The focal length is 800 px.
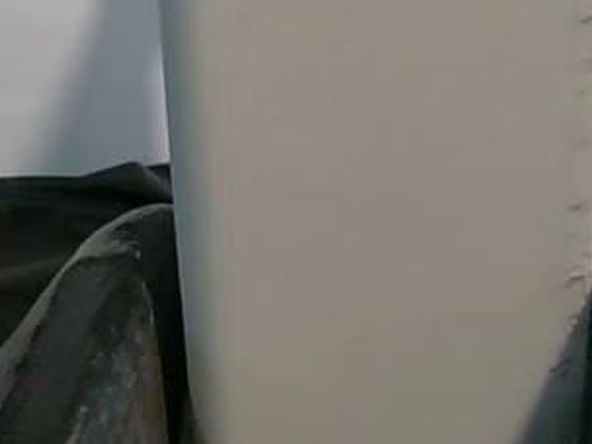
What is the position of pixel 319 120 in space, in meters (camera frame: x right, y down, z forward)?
(0.002, -0.009, 0.069)

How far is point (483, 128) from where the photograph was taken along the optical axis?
6.9cm

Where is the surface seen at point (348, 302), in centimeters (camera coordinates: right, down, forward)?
(0.5, 0.7, 7.3)

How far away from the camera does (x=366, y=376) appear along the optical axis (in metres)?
0.075

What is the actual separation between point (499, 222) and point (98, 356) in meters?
0.037

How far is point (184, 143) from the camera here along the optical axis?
70mm

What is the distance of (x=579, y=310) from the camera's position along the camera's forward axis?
0.075 meters

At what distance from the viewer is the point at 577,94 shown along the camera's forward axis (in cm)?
6.8

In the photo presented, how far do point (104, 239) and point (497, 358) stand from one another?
0.133ft

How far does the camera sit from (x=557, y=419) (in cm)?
7.8

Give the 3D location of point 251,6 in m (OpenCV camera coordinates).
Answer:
(-0.004, -0.018, 0.066)

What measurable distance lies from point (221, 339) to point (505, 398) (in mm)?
27

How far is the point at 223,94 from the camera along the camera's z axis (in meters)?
0.067

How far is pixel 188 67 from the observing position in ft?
0.220

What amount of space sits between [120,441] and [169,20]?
0.116 feet

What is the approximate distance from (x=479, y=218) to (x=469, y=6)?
0.019 m

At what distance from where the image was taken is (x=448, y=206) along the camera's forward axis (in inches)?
2.81
